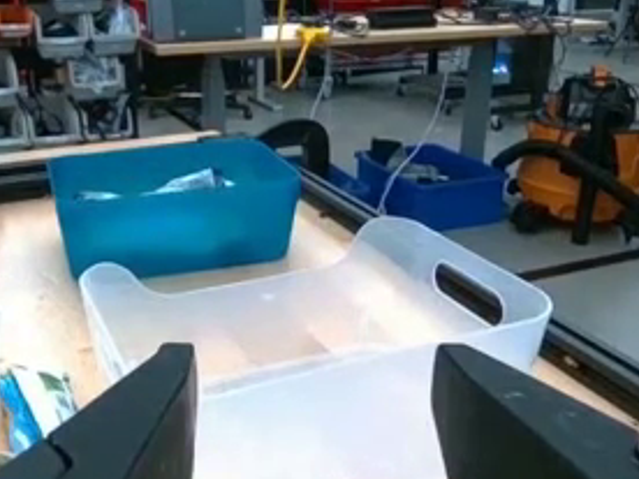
Input: Is the distance from the camera to the spot at column 42, row 306 smaller than the distance from the camera to the spot at column 589, row 239? (yes/no)
Output: Yes.
Input: Is the distance from the camera to the spot at column 390, row 288 smaller than the distance from the camera to the spot at column 392, row 385? (yes/no)
Output: No.
Input: Is the distance from the camera to the spot at column 17, row 299 smaller than the distance from the camera to the spot at column 480, row 144? (yes/no)
Output: Yes.
Input: The spot at column 54, row 315 is how far from the camera? Answer in a sentence.
Output: Looking through the camera, the spot at column 54, row 315 is about 48.6 centimeters away.
